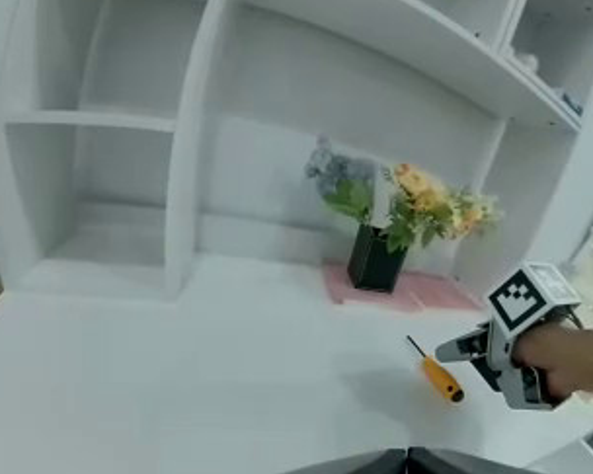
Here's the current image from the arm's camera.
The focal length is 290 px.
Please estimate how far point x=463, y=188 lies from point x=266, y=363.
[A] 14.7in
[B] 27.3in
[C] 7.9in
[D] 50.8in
[B]

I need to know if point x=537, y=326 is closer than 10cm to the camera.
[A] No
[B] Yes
[A]

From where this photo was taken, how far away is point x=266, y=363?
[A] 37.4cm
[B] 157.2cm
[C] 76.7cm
[A]

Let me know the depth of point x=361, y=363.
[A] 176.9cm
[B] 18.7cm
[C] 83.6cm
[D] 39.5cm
[D]

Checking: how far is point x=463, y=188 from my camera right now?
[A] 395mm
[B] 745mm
[B]

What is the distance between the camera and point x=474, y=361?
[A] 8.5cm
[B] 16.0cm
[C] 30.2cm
[C]

